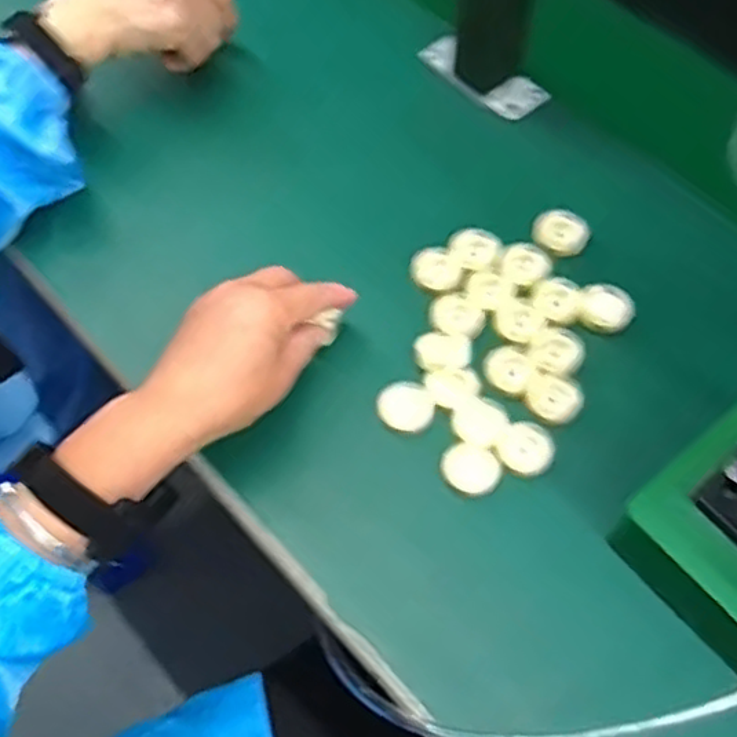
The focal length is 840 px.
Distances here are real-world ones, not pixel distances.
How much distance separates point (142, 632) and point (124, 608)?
46 millimetres

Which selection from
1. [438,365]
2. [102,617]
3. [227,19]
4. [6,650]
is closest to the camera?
[6,650]

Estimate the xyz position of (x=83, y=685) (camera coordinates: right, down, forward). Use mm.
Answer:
(-389, 432, 1135)

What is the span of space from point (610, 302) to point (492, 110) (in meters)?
0.20

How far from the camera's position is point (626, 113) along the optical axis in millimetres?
663

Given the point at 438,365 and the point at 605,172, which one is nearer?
the point at 438,365

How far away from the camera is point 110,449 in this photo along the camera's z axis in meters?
0.44

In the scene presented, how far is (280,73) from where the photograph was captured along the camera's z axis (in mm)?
692

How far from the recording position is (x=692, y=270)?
1.764 feet

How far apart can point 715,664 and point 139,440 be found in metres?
0.32

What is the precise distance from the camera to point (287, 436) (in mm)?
557

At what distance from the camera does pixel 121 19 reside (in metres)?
0.59

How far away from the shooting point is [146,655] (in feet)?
3.73

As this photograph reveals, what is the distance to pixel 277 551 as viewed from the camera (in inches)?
18.59

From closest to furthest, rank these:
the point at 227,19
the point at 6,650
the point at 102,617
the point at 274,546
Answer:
the point at 6,650 → the point at 274,546 → the point at 227,19 → the point at 102,617

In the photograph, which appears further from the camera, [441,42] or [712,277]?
[441,42]

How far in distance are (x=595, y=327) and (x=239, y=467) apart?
252 millimetres

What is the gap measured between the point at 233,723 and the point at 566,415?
331 millimetres

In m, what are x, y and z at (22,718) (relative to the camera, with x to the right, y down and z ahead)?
(-0.464, 0.470, 1.117)

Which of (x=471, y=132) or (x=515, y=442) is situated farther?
(x=471, y=132)

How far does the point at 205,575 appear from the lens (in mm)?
1164

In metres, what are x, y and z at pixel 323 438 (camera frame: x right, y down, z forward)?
(-0.030, 0.046, 0.553)

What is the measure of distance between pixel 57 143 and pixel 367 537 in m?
0.33
